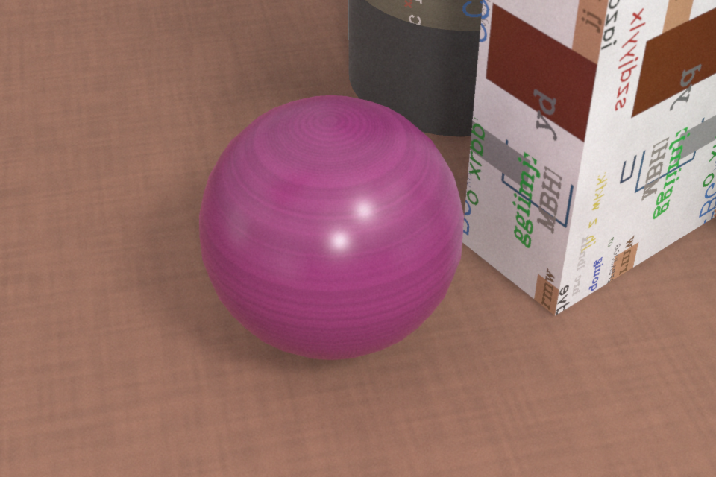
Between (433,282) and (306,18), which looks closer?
(433,282)

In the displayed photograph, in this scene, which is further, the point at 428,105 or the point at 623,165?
the point at 428,105

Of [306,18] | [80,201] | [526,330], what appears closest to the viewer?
[526,330]

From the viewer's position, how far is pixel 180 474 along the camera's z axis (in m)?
0.273

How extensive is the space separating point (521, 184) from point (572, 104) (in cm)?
3.5

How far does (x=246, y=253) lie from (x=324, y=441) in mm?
53

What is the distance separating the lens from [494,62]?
28.7cm

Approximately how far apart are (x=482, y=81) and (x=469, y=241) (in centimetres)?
5.5

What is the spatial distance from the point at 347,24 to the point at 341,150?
17.5 cm

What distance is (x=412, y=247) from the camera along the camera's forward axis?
0.860 feet

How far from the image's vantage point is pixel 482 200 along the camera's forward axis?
316 mm

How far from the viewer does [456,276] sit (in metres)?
0.324

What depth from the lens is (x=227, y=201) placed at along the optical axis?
26.6cm

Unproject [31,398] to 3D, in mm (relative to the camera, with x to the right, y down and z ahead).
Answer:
(-83, 41, 290)

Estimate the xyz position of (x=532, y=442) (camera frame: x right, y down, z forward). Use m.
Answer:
(0.043, 0.050, 0.280)

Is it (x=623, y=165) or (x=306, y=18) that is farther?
(x=306, y=18)

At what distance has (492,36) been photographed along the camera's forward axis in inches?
11.15

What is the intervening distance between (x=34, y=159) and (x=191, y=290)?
8.2 cm

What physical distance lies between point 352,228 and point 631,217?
92 millimetres

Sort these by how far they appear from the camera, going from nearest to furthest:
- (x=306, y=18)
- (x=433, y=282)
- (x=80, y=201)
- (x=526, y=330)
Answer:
(x=433, y=282) < (x=526, y=330) < (x=80, y=201) < (x=306, y=18)

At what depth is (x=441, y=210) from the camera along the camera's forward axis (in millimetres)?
269

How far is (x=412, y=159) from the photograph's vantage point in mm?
267

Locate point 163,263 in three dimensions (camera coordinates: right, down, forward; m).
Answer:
(-0.056, 0.007, 0.328)
